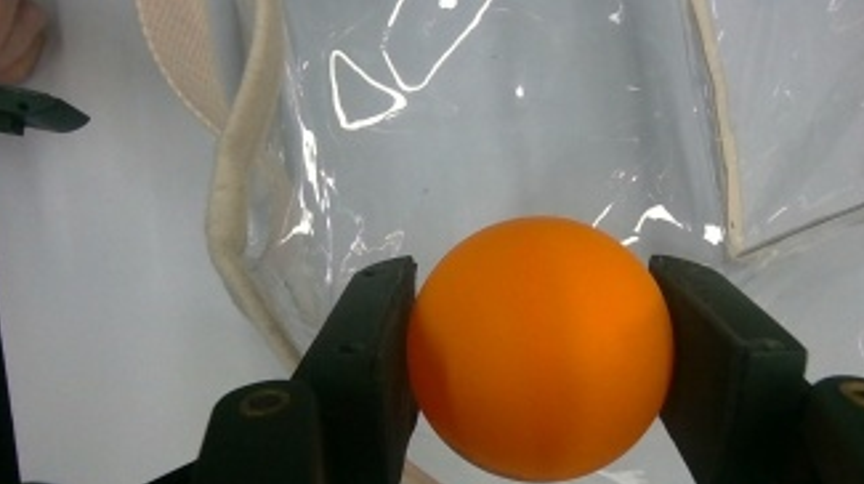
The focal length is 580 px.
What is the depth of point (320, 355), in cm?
7.8
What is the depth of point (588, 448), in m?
0.09
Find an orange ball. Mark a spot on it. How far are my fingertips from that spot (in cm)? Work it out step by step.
Where the fingertips would meet: at (536, 349), depth ≈ 11.2 cm
Orange ball: at (540, 325), depth ≈ 8.5 cm
Forward = object depth - fingertip depth = 8.5 - 11.2 = -2.7 cm
Right of the fingertips ≈ -0.1 cm
Down from the fingertips ≈ -0.5 cm
Straight-line distance = sqrt(forward^2 + right^2 + down^2) = sqrt((-2.7)^2 + (-0.1)^2 + (-0.5)^2) = 2.7 cm
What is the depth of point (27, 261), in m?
0.30
